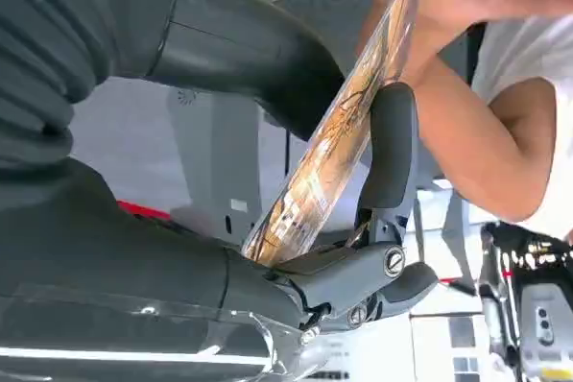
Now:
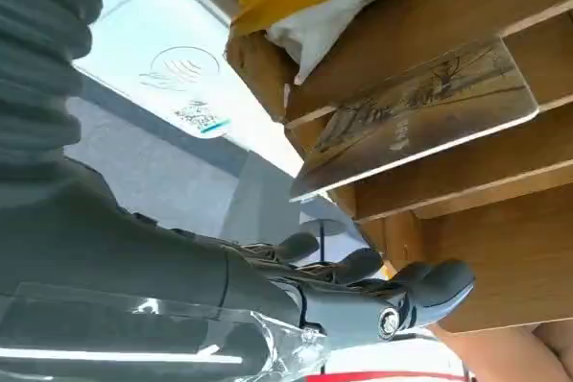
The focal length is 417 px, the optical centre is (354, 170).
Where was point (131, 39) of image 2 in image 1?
out of view
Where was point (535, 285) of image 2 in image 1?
out of view
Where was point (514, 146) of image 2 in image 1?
out of view
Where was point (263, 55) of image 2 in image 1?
out of view
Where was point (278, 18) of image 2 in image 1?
out of view
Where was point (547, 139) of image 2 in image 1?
out of view
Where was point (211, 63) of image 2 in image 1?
out of view
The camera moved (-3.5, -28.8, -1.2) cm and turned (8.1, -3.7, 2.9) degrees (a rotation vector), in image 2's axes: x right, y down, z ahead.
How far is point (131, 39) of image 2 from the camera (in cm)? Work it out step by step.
Same point in image 1: out of view, so can't triangulate
Estimated depth ~ 17.3 cm
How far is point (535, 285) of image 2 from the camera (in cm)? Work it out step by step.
Same point in image 1: out of view, so can't triangulate
Estimated depth ~ 19.4 cm
